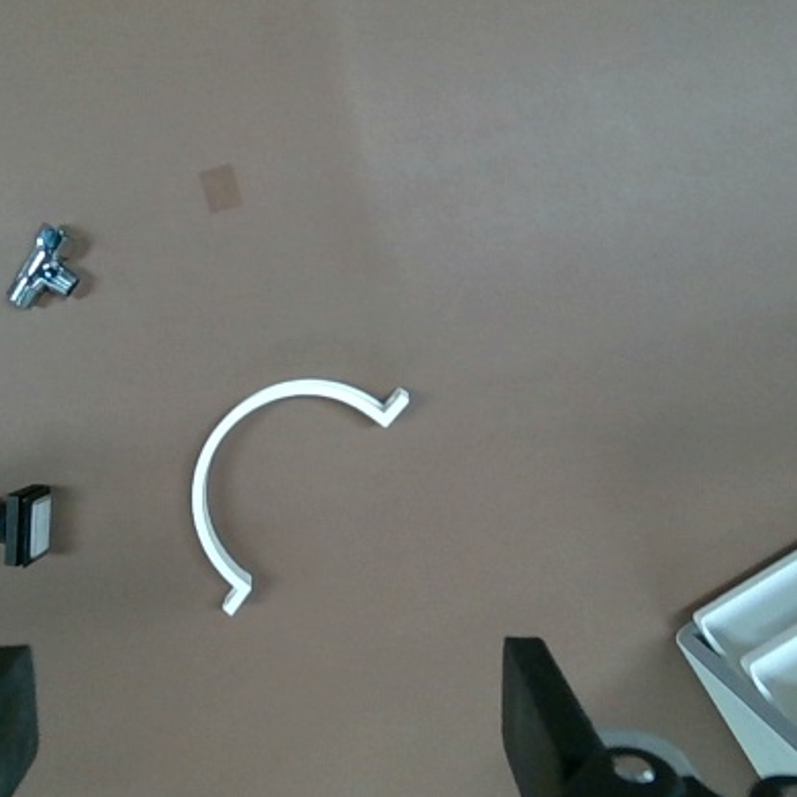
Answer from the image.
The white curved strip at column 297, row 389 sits 389 millimeters from the gripper's fingertips.
